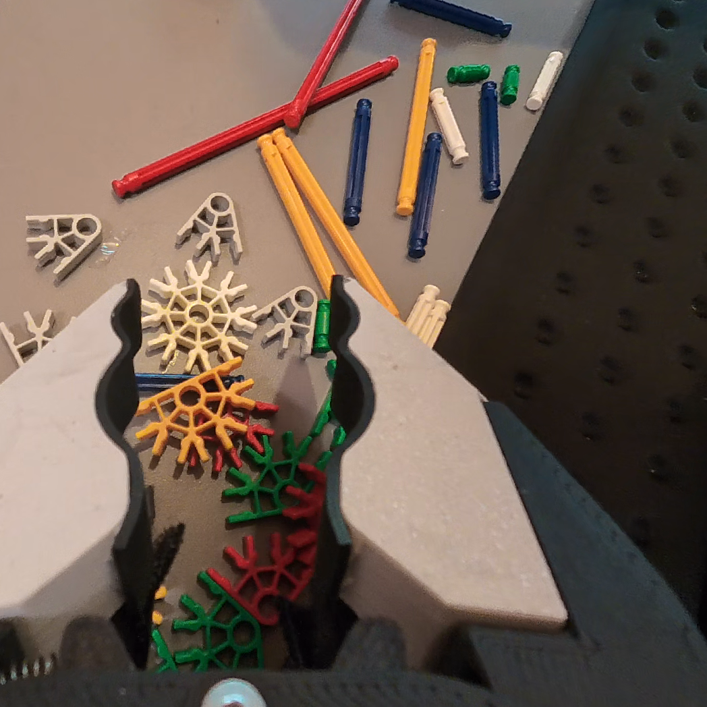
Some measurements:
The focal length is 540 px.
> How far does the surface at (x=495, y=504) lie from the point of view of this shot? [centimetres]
8.0
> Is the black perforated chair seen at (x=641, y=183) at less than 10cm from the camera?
no
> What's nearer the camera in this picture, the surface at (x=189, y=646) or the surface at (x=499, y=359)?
surface at (x=189, y=646)
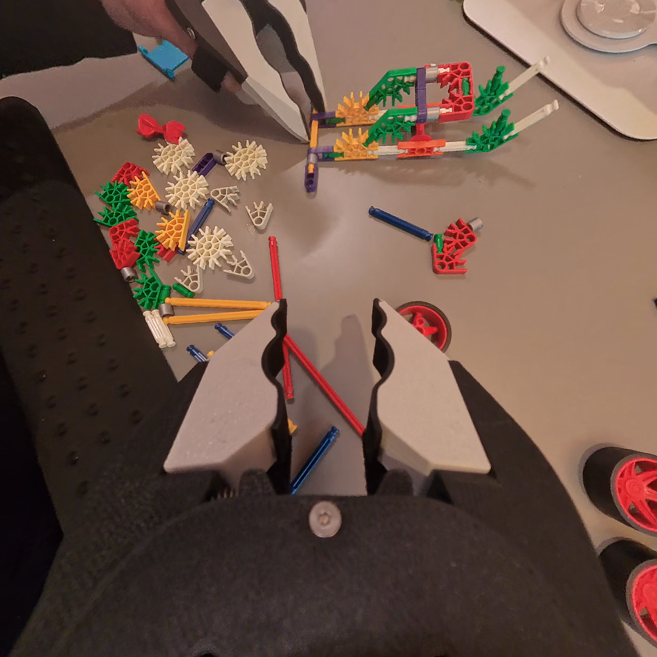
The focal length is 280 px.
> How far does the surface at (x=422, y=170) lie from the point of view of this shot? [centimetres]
23.5
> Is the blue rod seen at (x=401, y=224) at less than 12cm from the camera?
no
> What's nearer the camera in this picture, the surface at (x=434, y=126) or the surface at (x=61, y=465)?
surface at (x=61, y=465)
